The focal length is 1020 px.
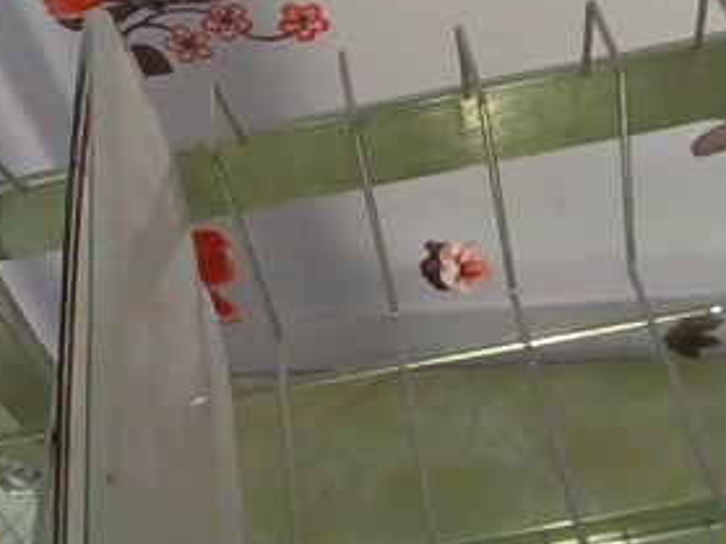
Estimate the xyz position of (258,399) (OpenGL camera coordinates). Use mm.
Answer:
(-64, -76, -629)

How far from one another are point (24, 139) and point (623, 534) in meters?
0.348

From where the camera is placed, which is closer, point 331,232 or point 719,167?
point 719,167

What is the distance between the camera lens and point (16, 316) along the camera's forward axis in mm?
295

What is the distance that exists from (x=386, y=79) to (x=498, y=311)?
0.598 ft

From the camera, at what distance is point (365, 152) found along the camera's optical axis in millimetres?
258

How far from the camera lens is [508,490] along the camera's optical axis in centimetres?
57.1

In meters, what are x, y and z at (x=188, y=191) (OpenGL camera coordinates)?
(-0.045, 0.021, -0.263)

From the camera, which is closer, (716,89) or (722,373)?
(716,89)

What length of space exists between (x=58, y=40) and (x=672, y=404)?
0.384 metres

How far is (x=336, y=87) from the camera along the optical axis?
45.1 cm

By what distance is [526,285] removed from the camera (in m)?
0.561

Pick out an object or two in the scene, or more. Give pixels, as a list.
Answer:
- sunburst plate (149, 472)

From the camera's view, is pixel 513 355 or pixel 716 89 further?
pixel 513 355

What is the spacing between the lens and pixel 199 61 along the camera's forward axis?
1.457 ft

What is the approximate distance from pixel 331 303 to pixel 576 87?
34.4cm

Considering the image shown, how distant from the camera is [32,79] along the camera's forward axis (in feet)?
1.506

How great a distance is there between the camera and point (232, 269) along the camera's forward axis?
564mm
